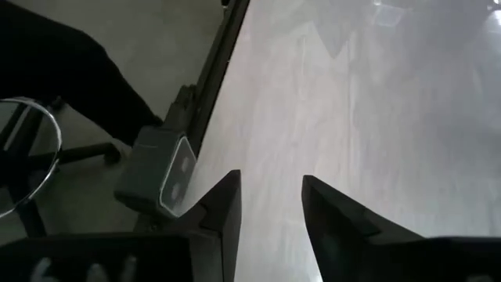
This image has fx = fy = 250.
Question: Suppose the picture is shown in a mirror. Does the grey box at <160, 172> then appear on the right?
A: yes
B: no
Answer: A: yes

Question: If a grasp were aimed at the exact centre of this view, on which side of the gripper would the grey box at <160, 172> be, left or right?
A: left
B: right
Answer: A: left

